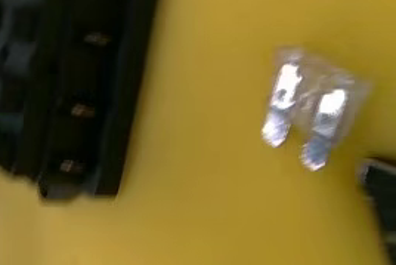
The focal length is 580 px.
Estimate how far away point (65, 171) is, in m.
0.153
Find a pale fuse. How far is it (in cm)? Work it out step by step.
Position in the image: (309, 111)
Edge pixels: (273, 90), (346, 129)
Size in pixels = √((346 - 273)² + (129 - 90)²) = 83 px
Actual size ≈ 1.6 cm
Distance from the camera = focal length × actual size / size in pixels = 580 × 1.6 / 83 = 11.2 cm
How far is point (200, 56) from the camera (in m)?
0.134
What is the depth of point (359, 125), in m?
0.099
